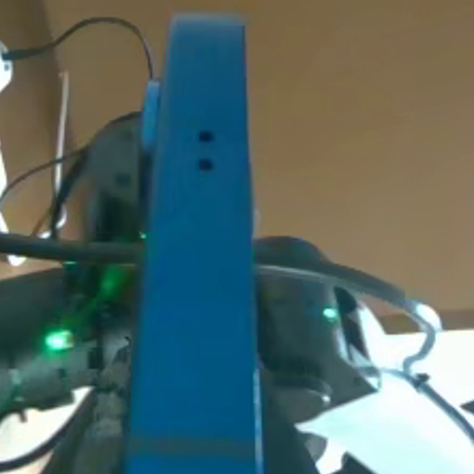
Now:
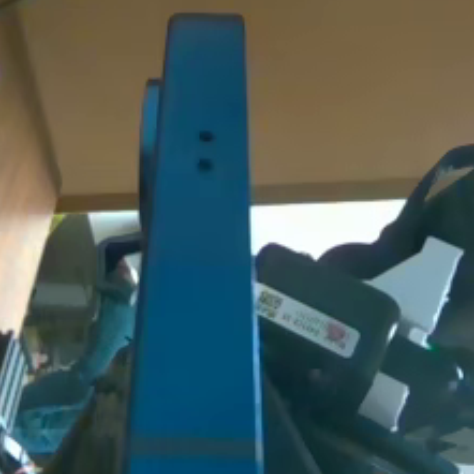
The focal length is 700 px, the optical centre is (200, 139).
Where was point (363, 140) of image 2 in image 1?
[382, 276]
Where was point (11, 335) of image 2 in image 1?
hidden
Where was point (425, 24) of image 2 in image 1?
[429, 171]
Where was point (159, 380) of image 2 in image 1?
on the gripper
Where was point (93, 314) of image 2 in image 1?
out of view
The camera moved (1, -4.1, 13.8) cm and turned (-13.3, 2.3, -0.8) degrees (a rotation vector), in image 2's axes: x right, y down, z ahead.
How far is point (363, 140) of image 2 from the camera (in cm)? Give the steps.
In image 1: (382, 276)
Lens distortion: small
Without the rotation = (382, 276) rotated by (13.3, -2.3, 0.8) degrees = (348, 114)
Disparity in y = 114 - 140 = -26 px
Pixels from centre = 114 - 139 = -25 px
Depth = (focal length · move down - pixels from centre · move ahead) / disparity = (700 · (-4.1) - (-25) · 13.8) / (-26) = (-2870 - (-345)) / (-26) = -2525 / (-26) = 97.1 cm
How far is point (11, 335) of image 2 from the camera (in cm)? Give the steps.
In image 1: hidden, so can't triangulate
Estimated depth ≈ 74.4 cm
